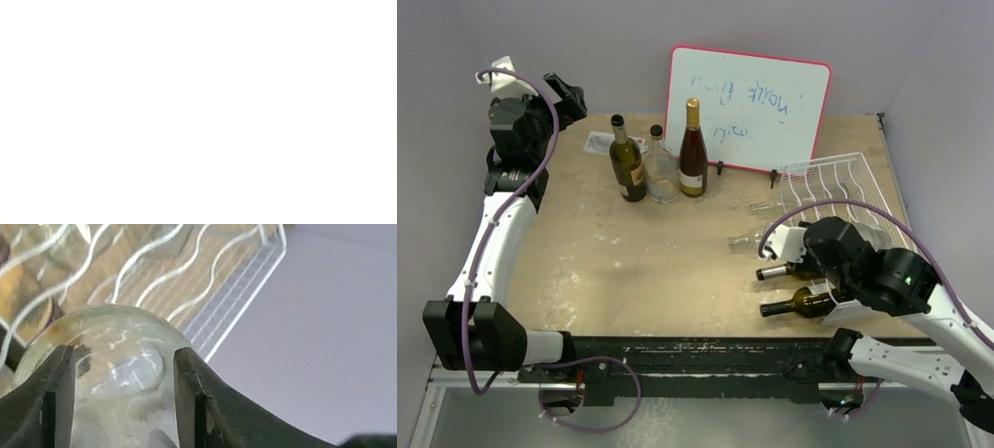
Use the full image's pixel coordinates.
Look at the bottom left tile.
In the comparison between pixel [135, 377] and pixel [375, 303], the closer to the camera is pixel [135, 377].
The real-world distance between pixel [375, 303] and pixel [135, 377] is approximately 0.597 m.
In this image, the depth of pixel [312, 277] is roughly 0.738 m.
